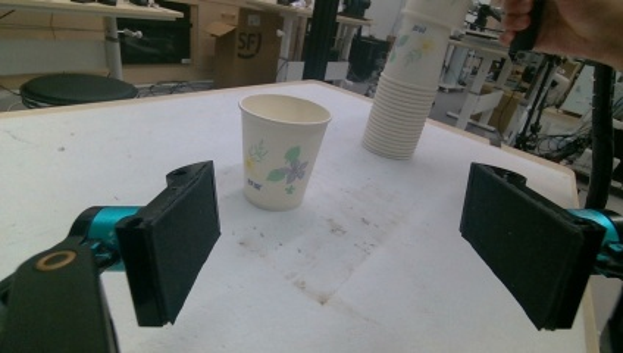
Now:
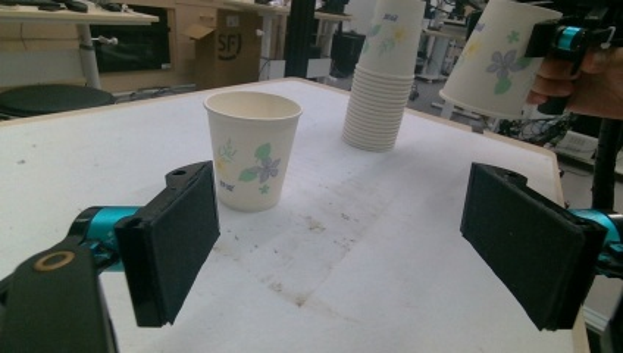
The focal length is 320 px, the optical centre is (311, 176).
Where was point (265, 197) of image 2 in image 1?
[290, 198]
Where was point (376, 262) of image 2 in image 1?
[396, 267]
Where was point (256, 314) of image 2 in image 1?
[282, 308]
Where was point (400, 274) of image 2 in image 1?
[418, 280]
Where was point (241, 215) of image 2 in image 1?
[267, 213]
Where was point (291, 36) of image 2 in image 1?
[312, 38]
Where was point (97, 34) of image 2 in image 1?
[123, 27]
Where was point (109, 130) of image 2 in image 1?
[140, 123]
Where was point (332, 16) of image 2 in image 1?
[353, 21]
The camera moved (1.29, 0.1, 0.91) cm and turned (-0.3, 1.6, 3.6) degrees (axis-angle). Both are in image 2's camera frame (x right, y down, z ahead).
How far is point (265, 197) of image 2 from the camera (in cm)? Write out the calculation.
Same point in image 1: (290, 198)
Lens distortion: small
Corrected for the turn = (290, 198) rotated by (0.3, -1.6, -3.6) degrees = (282, 198)
Disparity in x = 282 - 265 = 17 px
Pixels from centre = 282 - 311 = -29 px
Depth = (focal length * move right - pixels from centre * move ahead) / disparity = (320 * 1.29 - (-29) * 0.91) / 17 = (412.8 - (-26.39)) / 17 = 439.19 / 17 = 25.8 cm
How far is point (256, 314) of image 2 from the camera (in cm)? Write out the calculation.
Same point in image 1: (282, 308)
Lens distortion: small
Corrected for the turn = (282, 308) rotated by (0.3, -1.6, -3.6) degrees = (281, 308)
Disparity in x = 281 - 256 = 25 px
Pixels from centre = 281 - 311 = -30 px
Depth = (focal length * move right - pixels from centre * move ahead) / disparity = (320 * 1.29 - (-30) * 0.91) / 25 = (412.8 - (-27.3)) / 25 = 440.1 / 25 = 17.6 cm
